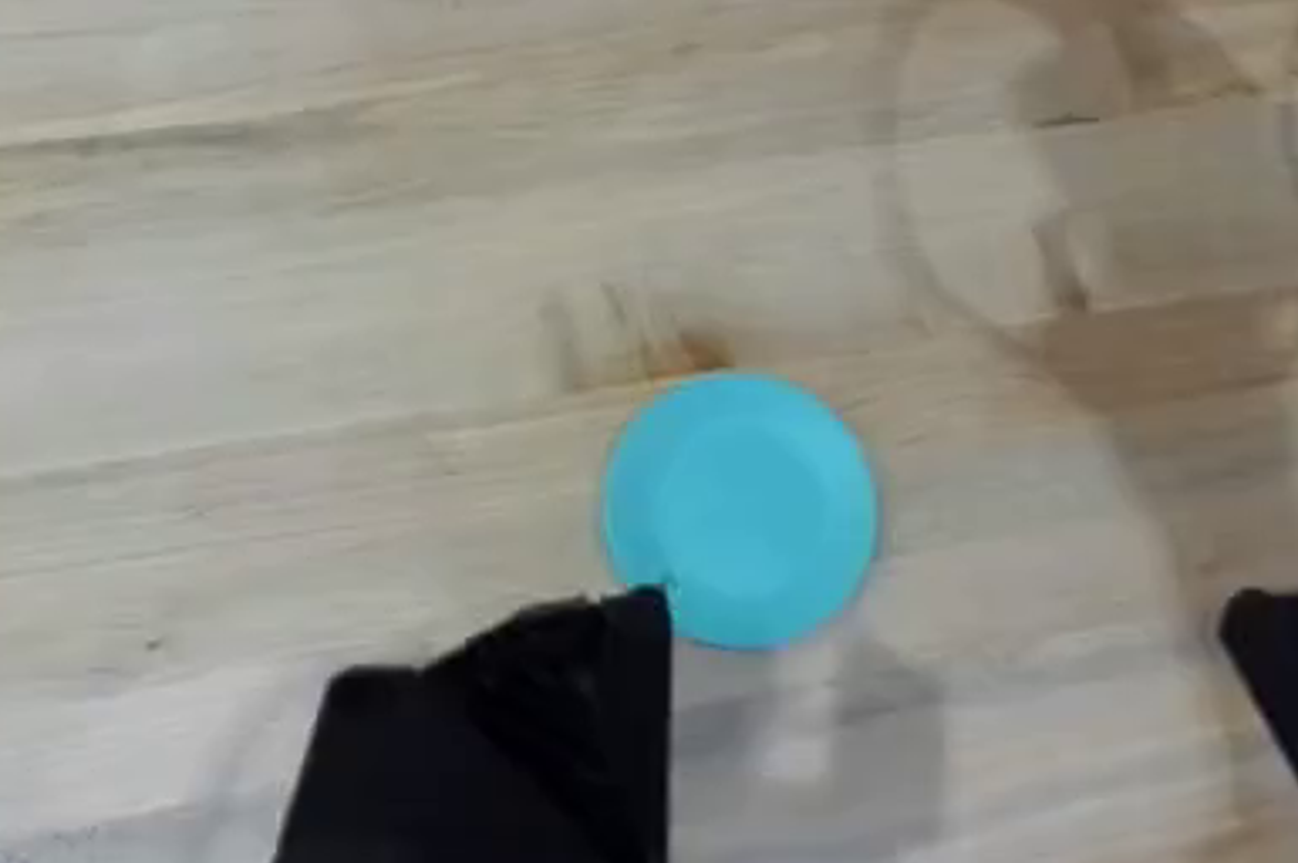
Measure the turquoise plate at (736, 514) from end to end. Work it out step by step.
Physical size ≈ 11.6 cm
Edges: (601, 510), (878, 510)
Size in the image = 878 - 601 = 277 px
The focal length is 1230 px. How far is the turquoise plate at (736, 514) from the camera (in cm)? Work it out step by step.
Distance = focal length * physical size / size in the image = 1230 * 11.6 / 277 = 51.5 cm
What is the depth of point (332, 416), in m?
0.503
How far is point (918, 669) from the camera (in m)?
0.517
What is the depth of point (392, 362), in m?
0.509
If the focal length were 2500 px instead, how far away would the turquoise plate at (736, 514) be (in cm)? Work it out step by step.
Distance = focal length * physical size / size in the image = 2500 * 11.6 / 277 = 104.7 cm
